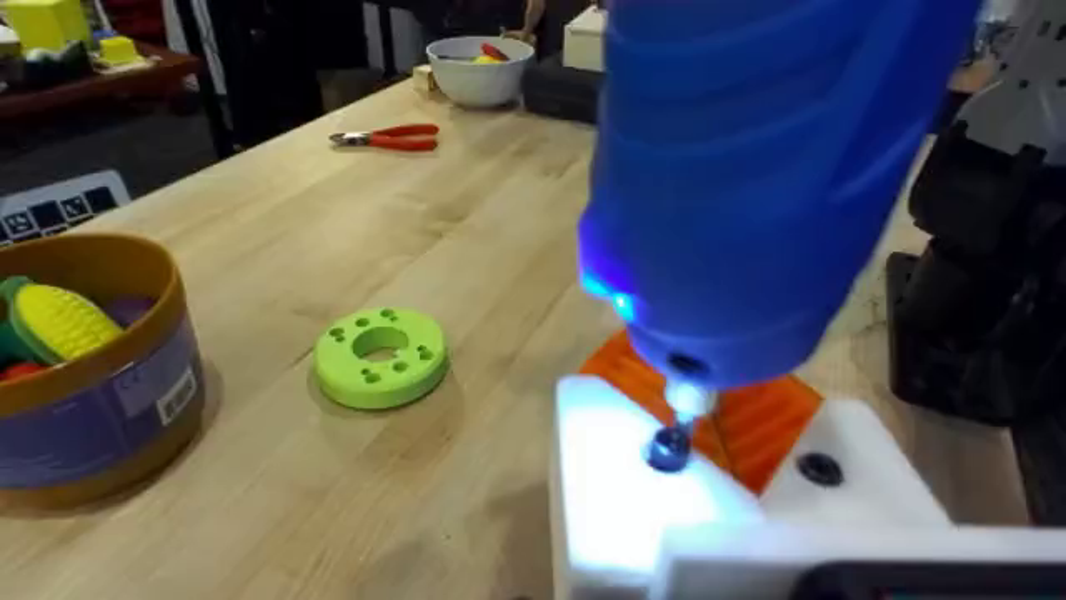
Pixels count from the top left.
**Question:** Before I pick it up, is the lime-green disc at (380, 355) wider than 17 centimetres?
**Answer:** no

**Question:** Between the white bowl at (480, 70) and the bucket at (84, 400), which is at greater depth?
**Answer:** the white bowl

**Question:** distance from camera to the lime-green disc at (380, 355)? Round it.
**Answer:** 43 centimetres

